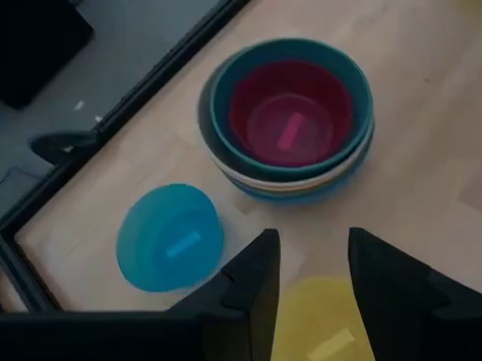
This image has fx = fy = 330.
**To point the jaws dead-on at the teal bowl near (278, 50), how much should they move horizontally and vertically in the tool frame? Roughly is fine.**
1 in left, 3 in up

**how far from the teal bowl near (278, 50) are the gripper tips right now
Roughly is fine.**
about 11 in

